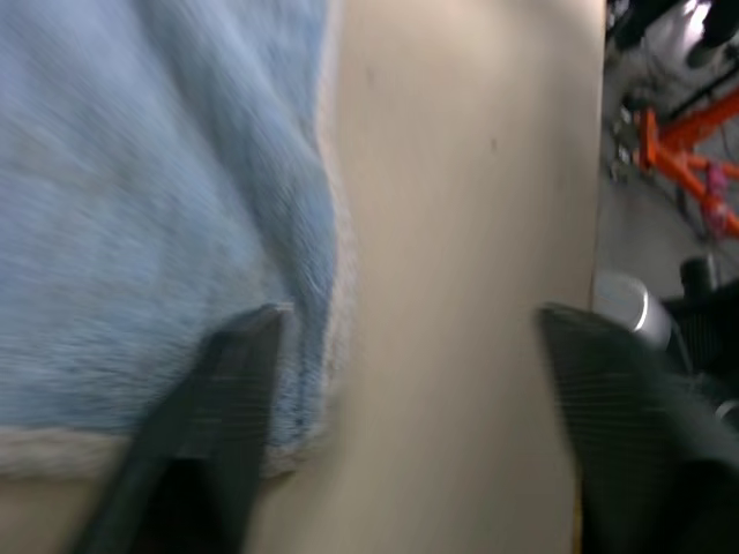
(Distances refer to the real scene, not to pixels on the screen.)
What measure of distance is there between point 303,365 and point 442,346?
0.162ft

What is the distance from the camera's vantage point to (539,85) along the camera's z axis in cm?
24.8

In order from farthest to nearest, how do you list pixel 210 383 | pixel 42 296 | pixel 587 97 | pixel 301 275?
pixel 587 97
pixel 301 275
pixel 42 296
pixel 210 383

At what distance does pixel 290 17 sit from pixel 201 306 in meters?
0.123

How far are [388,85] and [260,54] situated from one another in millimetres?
59

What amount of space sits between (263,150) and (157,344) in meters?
0.064

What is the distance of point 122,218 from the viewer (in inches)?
4.32

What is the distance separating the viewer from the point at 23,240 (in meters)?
0.098

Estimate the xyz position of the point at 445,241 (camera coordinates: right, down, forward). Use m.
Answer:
(0.027, -0.014, 0.166)

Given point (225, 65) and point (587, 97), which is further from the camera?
point (587, 97)

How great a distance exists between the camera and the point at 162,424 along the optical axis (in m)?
0.065

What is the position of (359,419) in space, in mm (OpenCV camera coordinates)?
(-3, 37, 119)

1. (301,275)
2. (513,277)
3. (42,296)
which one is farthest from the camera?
(513,277)

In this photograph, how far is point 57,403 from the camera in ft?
0.290

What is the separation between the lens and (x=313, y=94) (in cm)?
16.5

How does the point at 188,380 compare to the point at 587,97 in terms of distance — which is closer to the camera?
the point at 188,380

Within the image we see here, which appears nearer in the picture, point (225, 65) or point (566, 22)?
point (225, 65)

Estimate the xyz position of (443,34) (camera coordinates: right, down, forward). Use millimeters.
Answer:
(38, -125, 229)

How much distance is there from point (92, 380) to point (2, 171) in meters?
0.054

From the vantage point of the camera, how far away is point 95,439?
0.091 meters

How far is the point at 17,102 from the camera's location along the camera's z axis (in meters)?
0.111

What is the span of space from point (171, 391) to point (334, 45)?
0.535 feet

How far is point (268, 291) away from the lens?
0.120m
